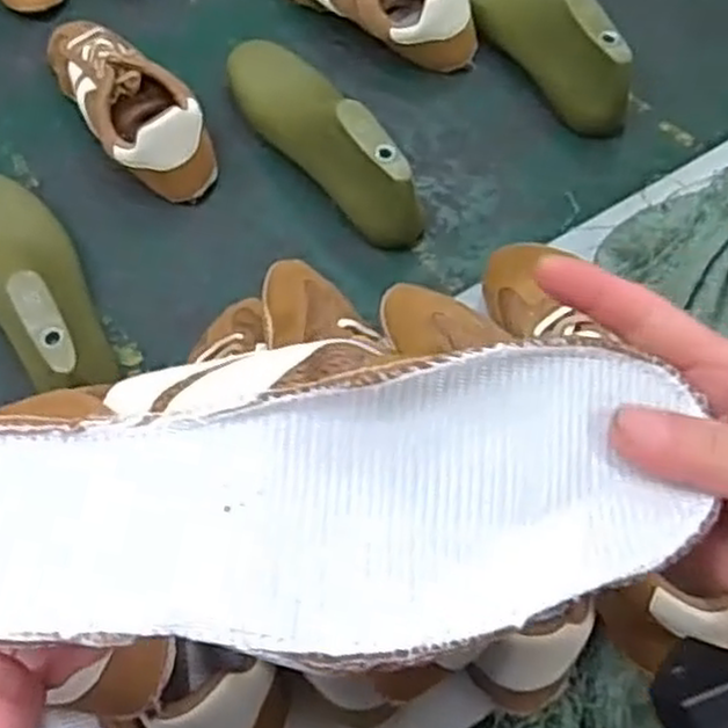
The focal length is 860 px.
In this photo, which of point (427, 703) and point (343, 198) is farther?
point (343, 198)

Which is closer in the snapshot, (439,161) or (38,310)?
(38,310)

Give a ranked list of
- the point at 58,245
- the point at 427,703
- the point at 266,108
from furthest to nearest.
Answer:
1. the point at 266,108
2. the point at 58,245
3. the point at 427,703

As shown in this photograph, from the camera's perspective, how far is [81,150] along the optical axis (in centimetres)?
79.4

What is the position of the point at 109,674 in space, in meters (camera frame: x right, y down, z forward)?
(-0.125, 0.151, 0.421)

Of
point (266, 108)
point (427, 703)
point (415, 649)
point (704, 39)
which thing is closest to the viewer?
point (415, 649)

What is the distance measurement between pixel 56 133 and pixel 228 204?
202 millimetres

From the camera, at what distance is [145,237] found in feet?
2.49

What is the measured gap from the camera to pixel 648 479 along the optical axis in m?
0.27

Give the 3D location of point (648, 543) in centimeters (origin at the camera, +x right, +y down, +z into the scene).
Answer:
(8.0, 5.0, 25.9)

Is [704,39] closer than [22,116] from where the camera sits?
No

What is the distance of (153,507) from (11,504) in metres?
0.05

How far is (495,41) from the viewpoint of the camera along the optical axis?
0.82 metres

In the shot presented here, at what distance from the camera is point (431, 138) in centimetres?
81.8

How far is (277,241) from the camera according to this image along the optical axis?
74.8 cm

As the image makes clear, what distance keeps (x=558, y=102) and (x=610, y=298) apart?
57.2 centimetres

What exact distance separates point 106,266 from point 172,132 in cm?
13.4

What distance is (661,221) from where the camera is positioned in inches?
25.03

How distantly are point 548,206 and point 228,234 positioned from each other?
0.938 ft

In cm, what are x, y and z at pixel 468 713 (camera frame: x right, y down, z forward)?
(6.0, 20.6, 53.7)

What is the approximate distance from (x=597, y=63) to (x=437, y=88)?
0.510 ft

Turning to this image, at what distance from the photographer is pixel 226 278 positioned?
28.94 inches

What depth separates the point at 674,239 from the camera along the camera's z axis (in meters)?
0.63
